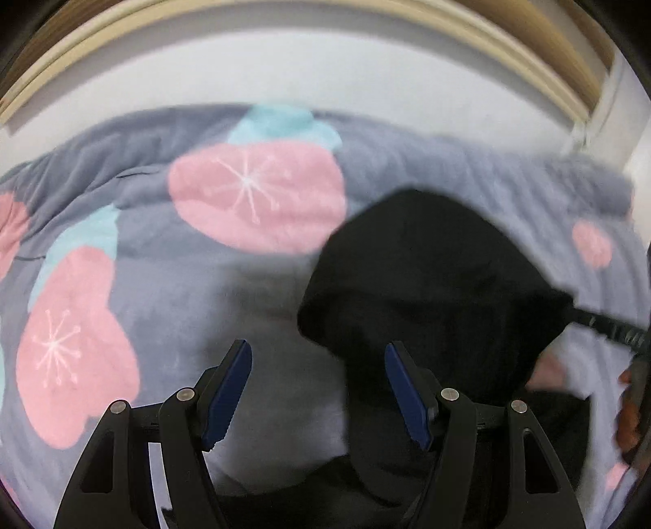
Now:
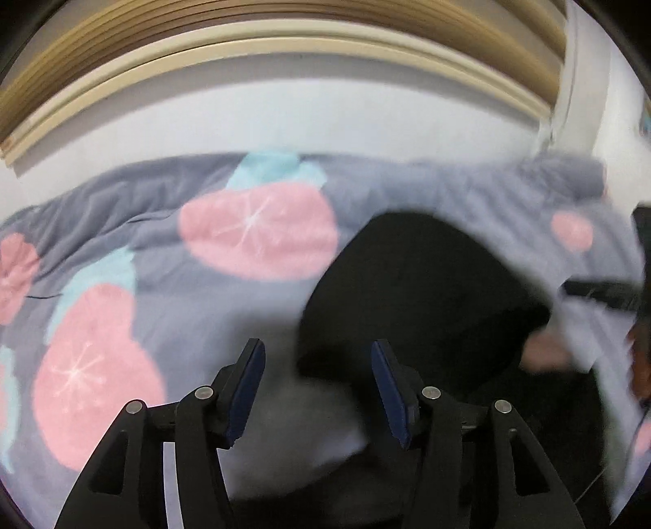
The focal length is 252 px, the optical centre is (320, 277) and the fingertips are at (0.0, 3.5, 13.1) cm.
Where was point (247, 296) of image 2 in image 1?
[236, 268]
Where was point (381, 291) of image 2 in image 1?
[391, 279]
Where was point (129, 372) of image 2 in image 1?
[104, 348]
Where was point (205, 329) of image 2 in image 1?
[185, 304]
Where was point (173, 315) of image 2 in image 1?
[153, 286]
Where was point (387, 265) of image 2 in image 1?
[402, 249]
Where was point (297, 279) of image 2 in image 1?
[295, 252]
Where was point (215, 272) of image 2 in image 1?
[203, 238]
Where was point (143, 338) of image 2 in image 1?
[119, 310]
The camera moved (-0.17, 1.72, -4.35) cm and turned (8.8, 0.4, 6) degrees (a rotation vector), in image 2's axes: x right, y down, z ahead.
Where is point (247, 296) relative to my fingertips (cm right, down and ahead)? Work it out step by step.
Same point in image 1: (236, 268)
Lens distortion: small
Without the rotation = (236, 268) rotated by (-8.8, -0.4, -6) degrees = (235, 316)
Shift in y = 316 - 296 = 20 px
Pixels from centre = 316 - 277 = 39 px
Depth = (focal length · move down - pixels from centre · move ahead) / shift = (252 · 1.72 - 39 · (-4.35)) / 20 = (433.44 - (-169.65)) / 20 = 603.09 / 20 = 30.2 cm
Right of the camera ≈ -9.0 cm
Down from the camera ≈ 2.3 cm
From the fingertips = (right, down, depth) - fingertips = (-9.0, 2.3, 30.2) - (0.0, 3.5, 13.1) = (-9.0, -1.2, 17.1) cm
If I closed now, would that point be between the fingertips? no
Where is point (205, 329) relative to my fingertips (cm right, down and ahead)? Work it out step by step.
Same point in image 1: (185, 304)
Lens distortion: large, but it has little effect on this depth
Without the rotation = (185, 304) rotated by (-8.8, -0.4, -6) degrees = (184, 359)
Shift in y = 359 - 329 = 30 px
Pixels from centre = 359 - 277 = 82 px
Depth = (focal length · move down - pixels from centre · move ahead) / shift = (252 · 1.72 - 82 · (-4.35)) / 30 = (433.44 - (-356.7)) / 30 = 790.14 / 30 = 26.3 cm
Right of the camera ≈ -13.2 cm
Down from the camera ≈ 6.0 cm
From the fingertips = (right, down, depth) - fingertips = (-13.2, 6.0, 26.3) - (0.0, 3.5, 13.1) = (-13.2, 2.5, 13.2) cm
If I closed now, would that point be between the fingertips? no
